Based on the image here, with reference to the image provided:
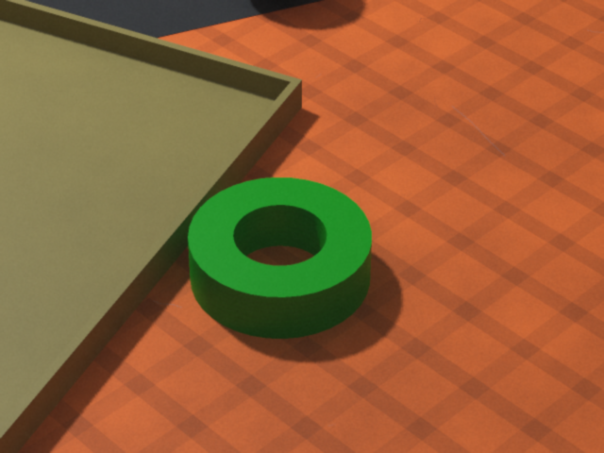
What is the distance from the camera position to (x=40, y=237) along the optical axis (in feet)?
1.938

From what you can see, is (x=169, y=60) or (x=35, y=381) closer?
(x=35, y=381)

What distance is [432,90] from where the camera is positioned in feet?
2.183

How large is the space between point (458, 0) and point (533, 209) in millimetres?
142

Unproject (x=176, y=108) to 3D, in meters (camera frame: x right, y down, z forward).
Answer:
(-0.049, -0.046, 0.650)

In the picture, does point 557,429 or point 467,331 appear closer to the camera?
point 557,429

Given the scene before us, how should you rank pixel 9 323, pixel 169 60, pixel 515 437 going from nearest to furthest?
1. pixel 515 437
2. pixel 9 323
3. pixel 169 60

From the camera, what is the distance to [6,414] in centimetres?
52.5

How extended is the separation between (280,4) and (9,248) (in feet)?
0.617

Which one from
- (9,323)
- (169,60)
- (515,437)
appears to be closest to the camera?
(515,437)

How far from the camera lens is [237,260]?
0.558 meters

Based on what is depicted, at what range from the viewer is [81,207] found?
603mm

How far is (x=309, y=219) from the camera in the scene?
580 millimetres

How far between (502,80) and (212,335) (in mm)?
185

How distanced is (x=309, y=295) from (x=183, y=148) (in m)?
0.110

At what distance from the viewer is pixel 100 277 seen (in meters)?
0.574

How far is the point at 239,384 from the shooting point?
0.540 meters

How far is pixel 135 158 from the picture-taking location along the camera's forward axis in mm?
626

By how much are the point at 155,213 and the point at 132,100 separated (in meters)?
0.071

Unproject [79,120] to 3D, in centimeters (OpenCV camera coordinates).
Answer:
(-8.6, -4.1, 64.3)

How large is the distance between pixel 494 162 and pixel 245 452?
0.172 m

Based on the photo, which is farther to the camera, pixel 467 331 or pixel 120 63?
pixel 120 63

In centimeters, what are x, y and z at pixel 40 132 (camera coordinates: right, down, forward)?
(-10.0, -3.6, 63.7)
